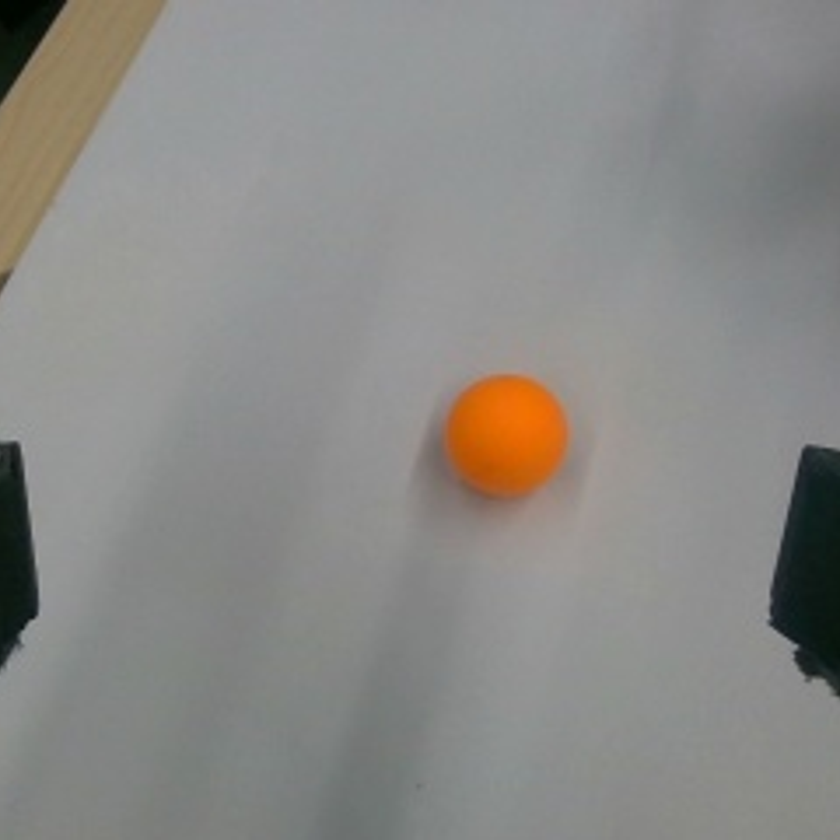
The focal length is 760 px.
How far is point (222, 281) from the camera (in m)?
0.34
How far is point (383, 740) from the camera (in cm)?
24.2
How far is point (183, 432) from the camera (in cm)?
30.7
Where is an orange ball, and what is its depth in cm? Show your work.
Position in the image: (509, 421)
Edge pixels: (446, 435), (565, 435)
Size in pixels = 565 - 446 = 119 px
Actual size ≈ 3.8 cm
Depth = focal length · actual size / size in pixels = 760 · 3.8 / 119 = 24.3 cm
